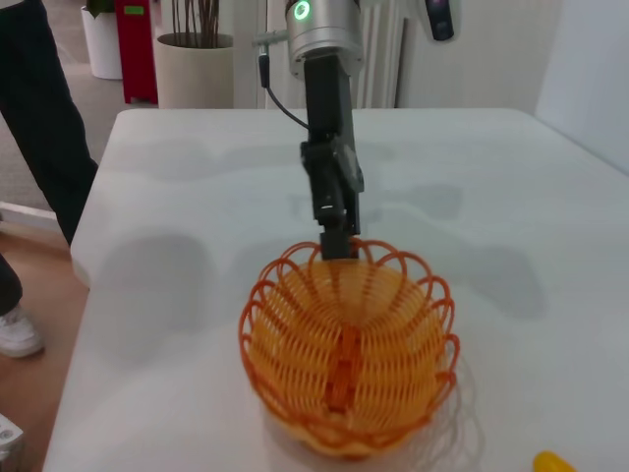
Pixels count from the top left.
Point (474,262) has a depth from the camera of 49.6 centimetres.
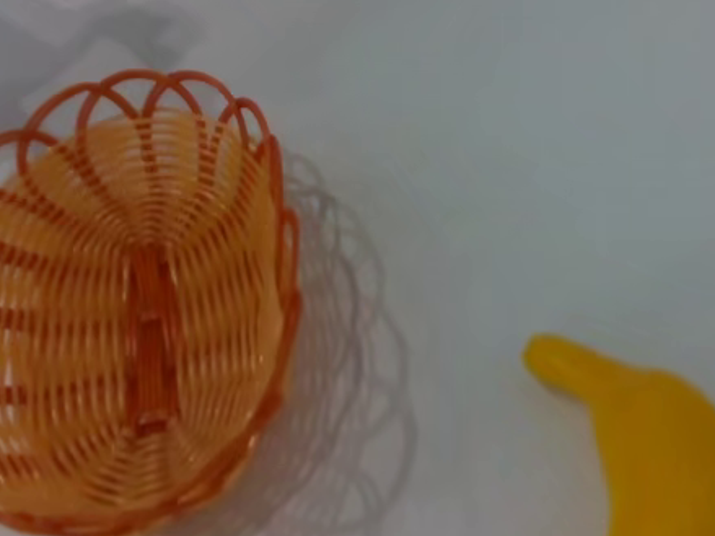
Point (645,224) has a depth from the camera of 31.6 centimetres.
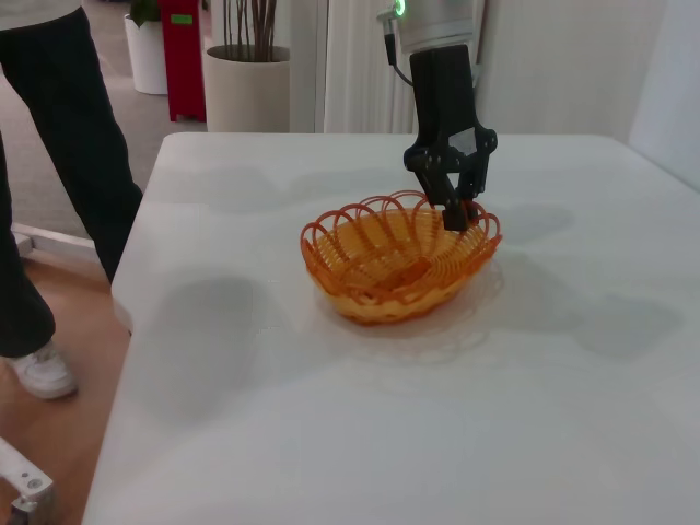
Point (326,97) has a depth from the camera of 214.4 centimetres.
